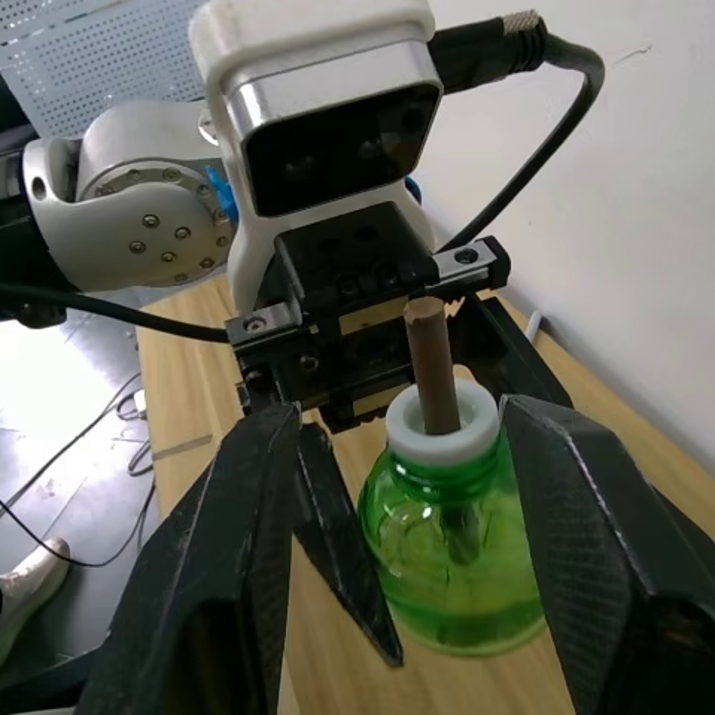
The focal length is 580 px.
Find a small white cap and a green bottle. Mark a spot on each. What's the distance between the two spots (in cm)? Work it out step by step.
Small white cap: at (431, 450), depth ~ 11.0 cm
Green bottle: at (440, 507), depth ~ 11.3 cm
Difference in the image plane ~ 1.2 cm
Depth difference = 11.3 - 11.0 = 0.3 cm
Total distance = sqrt(difference in the image plane**2 + depth difference**2) = sqrt(1.2**2 + 0.3**2) = 1.2 cm
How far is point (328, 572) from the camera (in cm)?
11.5
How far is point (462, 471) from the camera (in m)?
0.11
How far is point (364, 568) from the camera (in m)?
0.12
